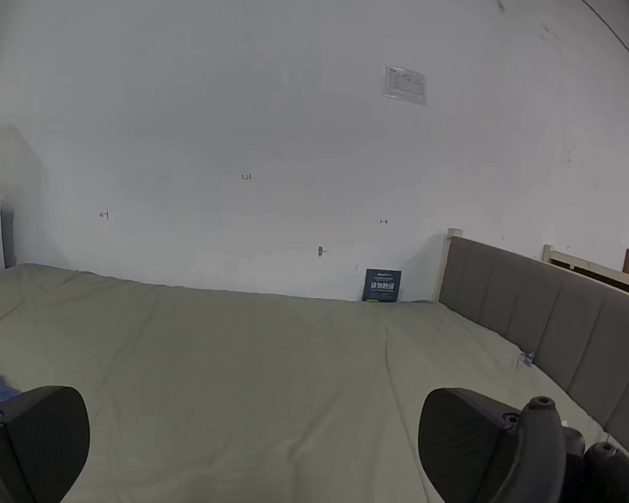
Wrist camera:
| pixel <183, 142> depth (from camera) | 1081 millimetres |
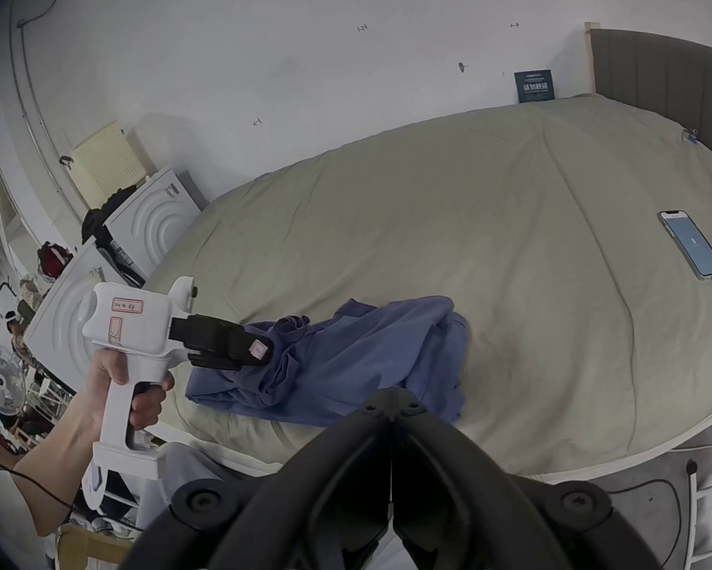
| pixel <322, 114> depth (from camera) | 1076 millimetres |
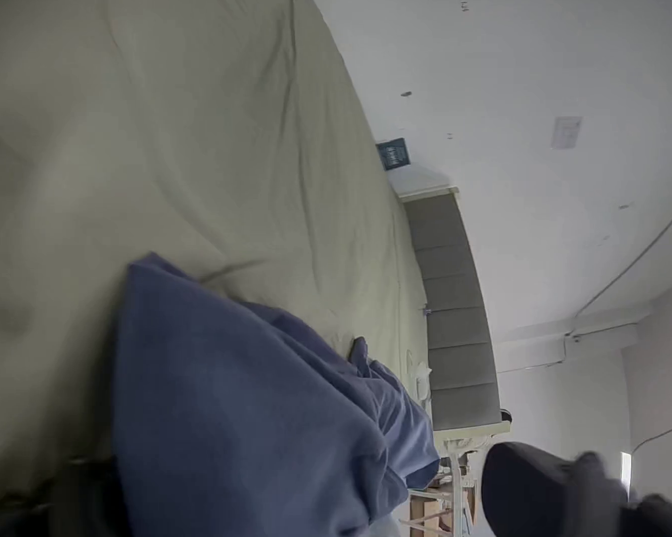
| pixel <511, 135> depth (from camera) | 1109 millimetres |
